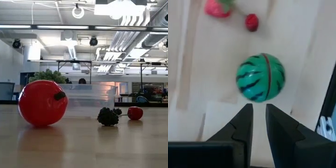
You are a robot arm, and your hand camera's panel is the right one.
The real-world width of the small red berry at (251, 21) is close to 2 centimetres.
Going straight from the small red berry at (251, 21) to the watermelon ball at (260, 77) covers 8 centimetres.
